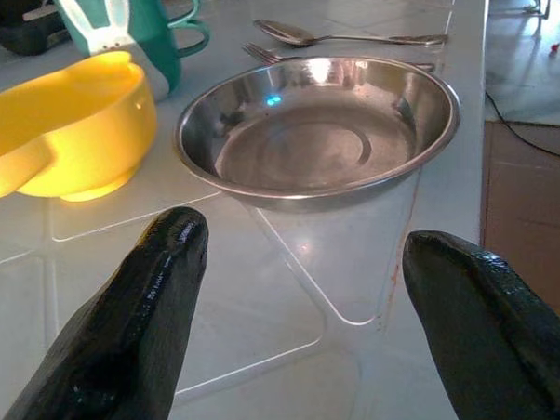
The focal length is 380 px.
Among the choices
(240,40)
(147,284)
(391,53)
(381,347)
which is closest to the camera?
(147,284)

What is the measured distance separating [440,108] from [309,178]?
0.289 feet

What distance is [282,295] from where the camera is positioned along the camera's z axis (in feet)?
0.563

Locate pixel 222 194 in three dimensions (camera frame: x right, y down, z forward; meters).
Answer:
(-0.035, -0.010, 0.233)

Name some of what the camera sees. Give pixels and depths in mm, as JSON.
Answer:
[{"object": "plate", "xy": [314, 130], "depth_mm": 271}]

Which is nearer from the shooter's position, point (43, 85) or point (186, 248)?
point (186, 248)

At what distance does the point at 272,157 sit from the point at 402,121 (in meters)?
0.091

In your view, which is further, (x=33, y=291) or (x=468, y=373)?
(x=33, y=291)

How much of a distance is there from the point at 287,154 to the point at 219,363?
0.146m

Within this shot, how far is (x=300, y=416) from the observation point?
5.20 inches

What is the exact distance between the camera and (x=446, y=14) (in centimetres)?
42.2

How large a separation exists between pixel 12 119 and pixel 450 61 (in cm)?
34.1

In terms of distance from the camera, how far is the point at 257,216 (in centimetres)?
21.5

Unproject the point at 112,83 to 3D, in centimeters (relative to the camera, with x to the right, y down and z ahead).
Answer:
(-12.6, -9.5, 28.4)

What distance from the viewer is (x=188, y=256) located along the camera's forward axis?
0.086 metres

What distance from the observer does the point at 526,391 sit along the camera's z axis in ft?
0.189

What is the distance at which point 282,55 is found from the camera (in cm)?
39.8

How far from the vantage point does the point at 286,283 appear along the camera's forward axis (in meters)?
0.177
